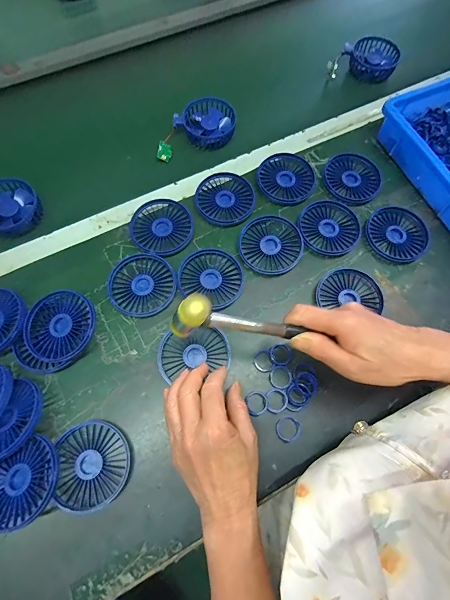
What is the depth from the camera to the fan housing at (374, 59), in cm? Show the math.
Edges: (341, 54), (400, 54)
Physical span parallel to the image plane ≈ 11.2 cm
Apparent span = 400 - 341 = 59 px
Focal length ≈ 320 px
Distance from the camera = focal length * physical span / apparent span = 320 * 11.2 / 59 = 60.7 cm
